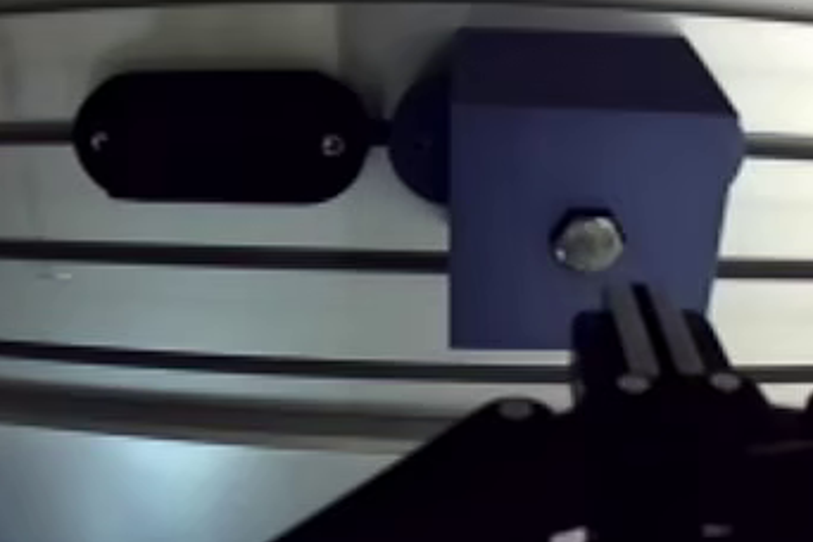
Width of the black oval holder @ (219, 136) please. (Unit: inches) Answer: Around 1.7 inches across.
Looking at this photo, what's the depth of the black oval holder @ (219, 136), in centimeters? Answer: Estimated at 29.1 centimeters.
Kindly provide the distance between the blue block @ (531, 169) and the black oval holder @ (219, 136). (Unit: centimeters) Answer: Somewhere around 11.4 centimeters.
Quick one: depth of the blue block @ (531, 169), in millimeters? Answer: 235 millimeters from the camera.
